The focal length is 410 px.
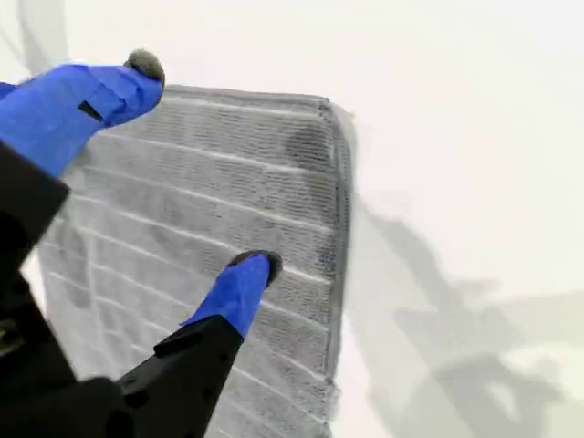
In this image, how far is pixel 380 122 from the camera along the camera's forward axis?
14.9 cm

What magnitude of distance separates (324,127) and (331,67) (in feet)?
0.073

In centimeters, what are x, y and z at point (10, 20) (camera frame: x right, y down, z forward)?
(-20.5, -14.2, 29.4)

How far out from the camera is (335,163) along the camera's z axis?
16.2 centimetres

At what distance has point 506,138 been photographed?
0.422 feet

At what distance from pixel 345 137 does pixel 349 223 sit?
3.4 centimetres

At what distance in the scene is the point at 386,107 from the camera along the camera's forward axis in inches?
5.79

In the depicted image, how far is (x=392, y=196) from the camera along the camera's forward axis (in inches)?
6.04

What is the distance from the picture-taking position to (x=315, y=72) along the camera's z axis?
6.28 inches

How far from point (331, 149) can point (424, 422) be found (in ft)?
0.379

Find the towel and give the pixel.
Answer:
(220, 192)

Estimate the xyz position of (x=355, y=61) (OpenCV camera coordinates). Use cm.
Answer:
(2.2, -5.7, 15.0)

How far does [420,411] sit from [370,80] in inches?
5.14

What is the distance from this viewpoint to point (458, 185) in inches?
5.50

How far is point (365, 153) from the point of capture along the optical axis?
15.5 centimetres
